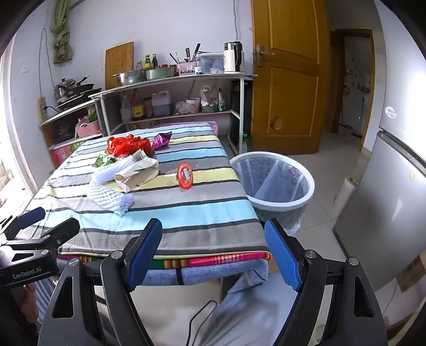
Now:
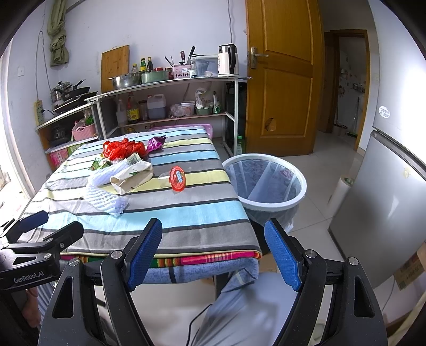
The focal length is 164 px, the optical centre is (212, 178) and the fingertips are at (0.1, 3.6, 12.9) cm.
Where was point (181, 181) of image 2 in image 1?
[189, 178]
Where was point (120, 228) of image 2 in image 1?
[125, 227]
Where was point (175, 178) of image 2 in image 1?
[183, 176]
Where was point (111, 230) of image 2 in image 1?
[116, 229]
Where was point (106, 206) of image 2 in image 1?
[110, 204]
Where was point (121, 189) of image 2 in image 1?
[126, 187]
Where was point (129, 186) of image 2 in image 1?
[134, 183]
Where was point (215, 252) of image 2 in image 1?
[225, 254]
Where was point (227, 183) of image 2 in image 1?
[236, 181]
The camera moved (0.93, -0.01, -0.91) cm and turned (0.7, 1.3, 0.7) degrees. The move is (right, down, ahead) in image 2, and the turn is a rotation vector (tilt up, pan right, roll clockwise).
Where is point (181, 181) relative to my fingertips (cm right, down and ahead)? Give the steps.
Match in image 1: (189, 178)
Lens distortion: small
With the camera's turn undone = (189, 178) rotated by (-0.7, -1.3, -0.7) degrees = (185, 180)
Parallax in x = 185 - 181 = 4 px, too small to triangulate
Depth by eye ≈ 30.7 cm
Right of the camera ≈ -5.7 cm
Down from the camera ≈ 0.4 cm
Offset = (right, down, depth) - fingertips = (-5.7, 0.4, 30.7) - (0.1, 3.6, 12.9) = (-5.8, -3.2, 17.8) cm
Would the fingertips close on that exact spot? no
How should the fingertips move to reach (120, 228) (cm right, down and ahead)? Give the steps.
Match in image 1: (125, 227)
Lens distortion: too large to triangulate
Depth by eye ≈ 22.4 cm
Right of the camera ≈ -14.6 cm
Down from the camera ≈ 7.9 cm
Offset = (right, down, depth) - fingertips = (-14.6, 7.9, 22.4) - (0.1, 3.6, 12.9) = (-14.7, 4.3, 9.5) cm
Would the fingertips close on that exact spot? no
